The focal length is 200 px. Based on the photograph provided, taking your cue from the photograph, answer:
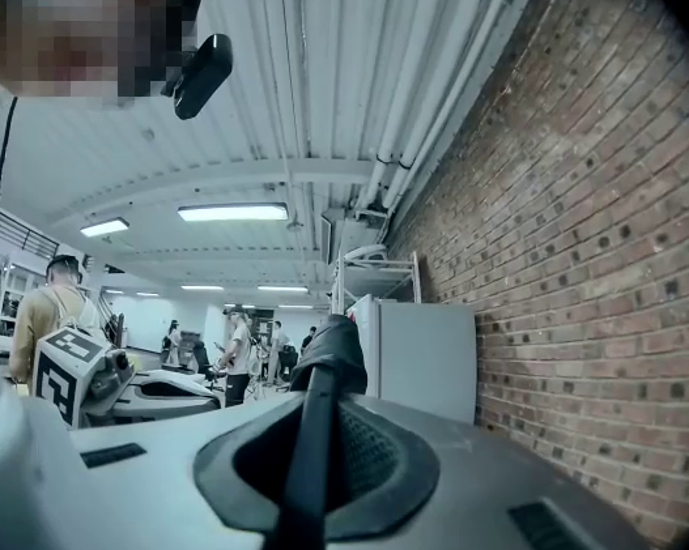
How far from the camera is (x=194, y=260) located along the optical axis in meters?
3.059

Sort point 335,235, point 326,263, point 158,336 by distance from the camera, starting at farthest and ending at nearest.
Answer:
point 158,336, point 326,263, point 335,235

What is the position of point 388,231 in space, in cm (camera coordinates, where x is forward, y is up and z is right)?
(244.0, 54.1, 55.7)

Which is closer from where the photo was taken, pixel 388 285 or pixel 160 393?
pixel 160 393

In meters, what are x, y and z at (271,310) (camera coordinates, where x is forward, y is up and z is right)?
(3.903, -0.737, -1.540)

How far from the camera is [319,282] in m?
3.747

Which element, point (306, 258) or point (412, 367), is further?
point (306, 258)

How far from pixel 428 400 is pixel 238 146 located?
2270 mm

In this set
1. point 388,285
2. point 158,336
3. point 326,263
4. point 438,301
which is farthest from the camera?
point 158,336

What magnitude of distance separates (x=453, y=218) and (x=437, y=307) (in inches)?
26.23

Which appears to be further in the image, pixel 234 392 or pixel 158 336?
pixel 158 336

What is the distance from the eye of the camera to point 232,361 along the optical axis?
159.1 cm

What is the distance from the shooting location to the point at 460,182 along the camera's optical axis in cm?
108.0

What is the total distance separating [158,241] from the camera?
8.708ft

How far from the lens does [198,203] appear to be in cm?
204.6

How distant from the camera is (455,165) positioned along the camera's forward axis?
111.7 cm

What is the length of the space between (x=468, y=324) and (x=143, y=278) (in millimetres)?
5464

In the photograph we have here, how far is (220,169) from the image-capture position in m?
1.544

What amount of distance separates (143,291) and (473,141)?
5.961m

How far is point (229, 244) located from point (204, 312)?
179.7 cm

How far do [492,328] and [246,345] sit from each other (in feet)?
6.388

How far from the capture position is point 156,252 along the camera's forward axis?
295.8cm

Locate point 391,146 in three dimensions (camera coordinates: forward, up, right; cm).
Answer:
(117.1, 83.6, 31.7)
